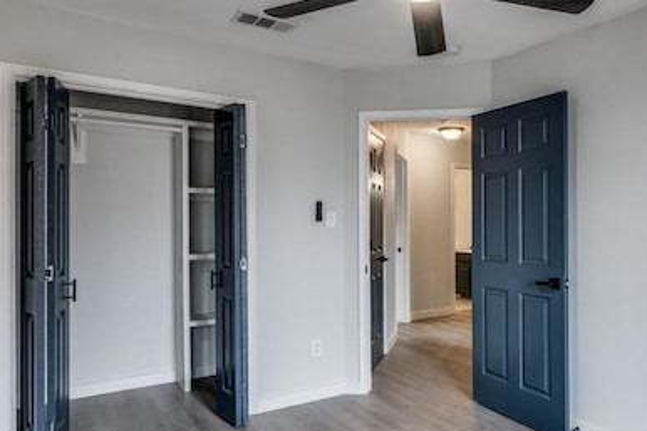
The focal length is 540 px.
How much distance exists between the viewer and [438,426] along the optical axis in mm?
3315

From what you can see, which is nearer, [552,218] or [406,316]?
[552,218]

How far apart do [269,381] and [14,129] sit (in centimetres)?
214

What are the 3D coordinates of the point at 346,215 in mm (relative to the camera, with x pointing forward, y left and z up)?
(4040, -186, -1)

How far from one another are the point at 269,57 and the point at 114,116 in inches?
49.2

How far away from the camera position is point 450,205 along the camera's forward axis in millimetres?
7282

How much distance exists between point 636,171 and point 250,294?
251 centimetres

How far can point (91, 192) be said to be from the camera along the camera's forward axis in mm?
4276

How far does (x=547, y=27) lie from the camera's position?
3061 millimetres

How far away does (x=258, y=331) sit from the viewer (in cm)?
375

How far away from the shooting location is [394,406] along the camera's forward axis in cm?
371

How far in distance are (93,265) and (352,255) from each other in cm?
193

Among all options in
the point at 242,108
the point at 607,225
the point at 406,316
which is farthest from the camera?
the point at 406,316

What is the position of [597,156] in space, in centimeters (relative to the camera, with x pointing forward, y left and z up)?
(298, -163, 35)

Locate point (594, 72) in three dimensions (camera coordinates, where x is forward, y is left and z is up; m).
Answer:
(2.99, -1.61, 0.85)

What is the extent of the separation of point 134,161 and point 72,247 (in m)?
0.77

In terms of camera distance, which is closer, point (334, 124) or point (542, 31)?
point (542, 31)

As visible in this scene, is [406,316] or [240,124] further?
[406,316]

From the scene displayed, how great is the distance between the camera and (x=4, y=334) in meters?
3.05

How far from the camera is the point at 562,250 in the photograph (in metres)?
2.99

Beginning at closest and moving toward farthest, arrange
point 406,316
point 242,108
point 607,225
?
point 607,225 < point 242,108 < point 406,316

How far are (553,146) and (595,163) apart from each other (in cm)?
27

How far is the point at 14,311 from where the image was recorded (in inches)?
121
